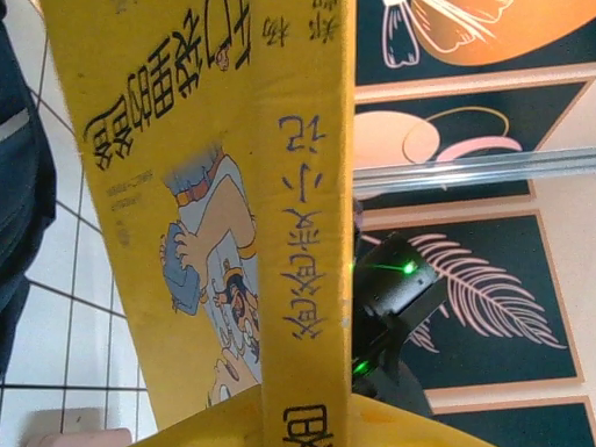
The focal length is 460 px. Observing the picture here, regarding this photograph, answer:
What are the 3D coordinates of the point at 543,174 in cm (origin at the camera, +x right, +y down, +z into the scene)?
(48.1, -9.6, 90.8)

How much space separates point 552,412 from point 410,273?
23.68 inches

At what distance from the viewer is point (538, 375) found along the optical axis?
0.791m

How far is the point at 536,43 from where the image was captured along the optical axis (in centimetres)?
62.7

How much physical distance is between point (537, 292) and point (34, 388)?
81.3cm

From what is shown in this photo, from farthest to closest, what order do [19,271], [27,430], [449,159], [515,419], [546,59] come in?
1. [449,159]
2. [515,419]
3. [546,59]
4. [27,430]
5. [19,271]

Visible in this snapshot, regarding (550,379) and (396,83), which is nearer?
(396,83)

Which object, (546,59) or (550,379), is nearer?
(546,59)

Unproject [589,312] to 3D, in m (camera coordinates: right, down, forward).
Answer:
(0.528, 0.162, 0.823)

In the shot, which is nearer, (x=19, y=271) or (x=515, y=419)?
(x=19, y=271)

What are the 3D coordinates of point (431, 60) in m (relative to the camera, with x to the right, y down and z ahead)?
(0.185, -0.224, 0.646)

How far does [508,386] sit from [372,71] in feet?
1.894

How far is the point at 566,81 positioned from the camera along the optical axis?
70.7cm

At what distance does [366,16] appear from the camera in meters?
0.568

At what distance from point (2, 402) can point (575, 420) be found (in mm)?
838

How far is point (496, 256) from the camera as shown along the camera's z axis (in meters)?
0.876

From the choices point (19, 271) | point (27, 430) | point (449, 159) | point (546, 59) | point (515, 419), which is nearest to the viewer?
point (19, 271)

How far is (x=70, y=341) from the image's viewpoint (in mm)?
507

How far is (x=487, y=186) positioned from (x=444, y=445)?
0.939 meters

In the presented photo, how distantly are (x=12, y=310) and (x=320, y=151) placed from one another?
1.125 feet

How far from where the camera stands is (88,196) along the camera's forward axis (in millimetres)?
588

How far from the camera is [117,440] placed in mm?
506

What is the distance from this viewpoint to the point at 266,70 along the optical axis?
2.12 inches
